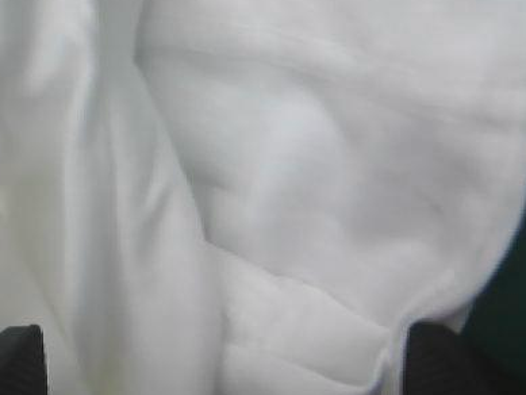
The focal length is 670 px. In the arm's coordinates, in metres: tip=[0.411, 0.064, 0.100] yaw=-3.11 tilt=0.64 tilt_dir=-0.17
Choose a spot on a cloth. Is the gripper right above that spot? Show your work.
Cloth: at (221, 160)
Going straight down, the gripper lands at: (270, 340)
Gap right in the picture ≈ -0.019 m
Gap up in the picture ≈ 0.034 m
Picture right, in the arm's axes = (cos(yaw), sin(yaw)) = (cos(-3.11), sin(-3.11)) = (-1.000, -0.032)
Picture up, in the arm's axes = (-sin(yaw), cos(yaw)) = (0.032, -1.000)
Move = gap right × picture right + gap up × picture up = -0.019 × (-1.000, -0.032) + 0.034 × (0.032, -1.000) = (0.020, -0.033) m
Target = tip + move = (0.411, 0.064) + (0.020, -0.033) = (0.431, 0.031) m
Length of the move = √(0.020² + (-0.033)²) = 0.039 m
Lined up (within 0.02 m)? 0.039 ≥ 0.02, so no
